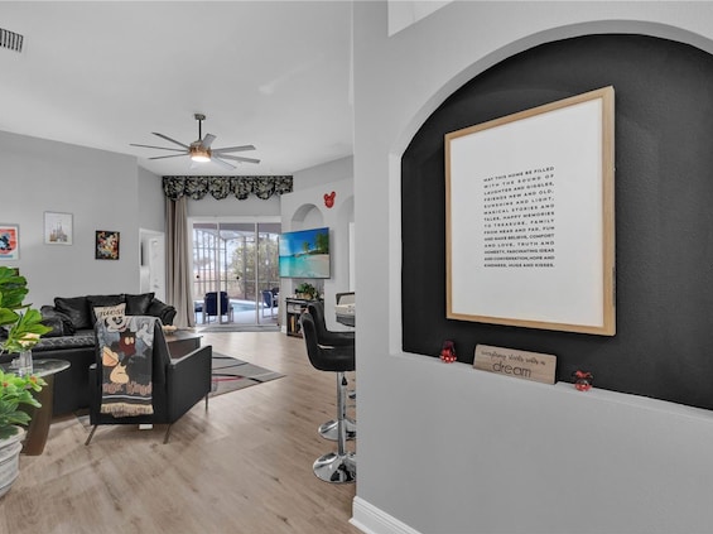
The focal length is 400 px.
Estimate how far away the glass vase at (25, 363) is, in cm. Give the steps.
Opposite edges: (25, 350), (25, 375)
Real size ≈ 15.7 cm
Size in the image = 375 − 350 = 25 px
Depth = focal length × real size / size in the image = 400 × 15.7 / 25 = 251.2 cm
